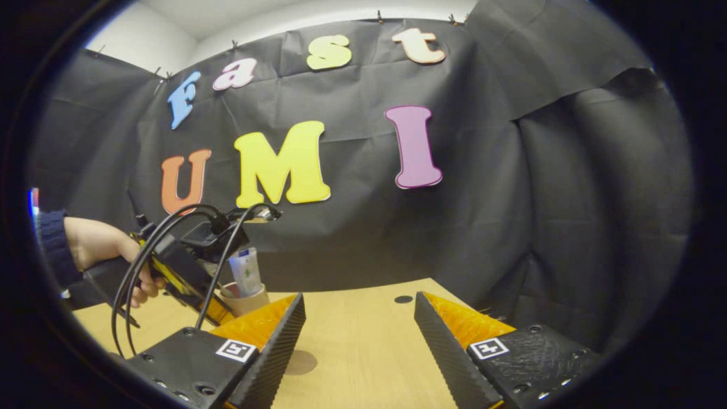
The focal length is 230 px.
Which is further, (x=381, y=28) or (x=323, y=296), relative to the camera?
(x=381, y=28)

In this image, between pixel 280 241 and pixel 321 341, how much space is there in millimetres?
407

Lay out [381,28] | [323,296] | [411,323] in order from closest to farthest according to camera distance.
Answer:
[411,323] → [323,296] → [381,28]

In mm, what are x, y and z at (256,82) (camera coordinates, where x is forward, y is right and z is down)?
(782, -485, -620)

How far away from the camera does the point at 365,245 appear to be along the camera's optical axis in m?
0.712

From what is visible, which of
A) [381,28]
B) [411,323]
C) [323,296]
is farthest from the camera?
[381,28]

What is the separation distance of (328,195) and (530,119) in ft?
2.608

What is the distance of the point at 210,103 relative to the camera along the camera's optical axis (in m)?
0.777

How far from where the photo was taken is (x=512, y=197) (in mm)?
666

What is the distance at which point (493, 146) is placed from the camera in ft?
2.208

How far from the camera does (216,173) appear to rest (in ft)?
2.435

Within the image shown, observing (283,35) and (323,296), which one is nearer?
(323,296)

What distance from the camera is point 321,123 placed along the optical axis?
74.6 cm

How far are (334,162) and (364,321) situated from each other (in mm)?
553

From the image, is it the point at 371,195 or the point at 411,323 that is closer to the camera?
the point at 411,323

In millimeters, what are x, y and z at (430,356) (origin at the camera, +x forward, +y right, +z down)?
(315, 127, 329)

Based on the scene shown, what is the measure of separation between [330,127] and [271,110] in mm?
282

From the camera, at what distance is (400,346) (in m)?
0.368

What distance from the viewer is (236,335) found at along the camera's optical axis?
79 mm

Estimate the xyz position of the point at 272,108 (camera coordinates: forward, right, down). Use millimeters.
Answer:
(766, -366, -434)

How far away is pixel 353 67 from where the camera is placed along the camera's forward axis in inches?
30.27

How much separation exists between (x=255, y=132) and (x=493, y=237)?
3.262ft

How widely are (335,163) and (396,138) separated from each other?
0.734 ft
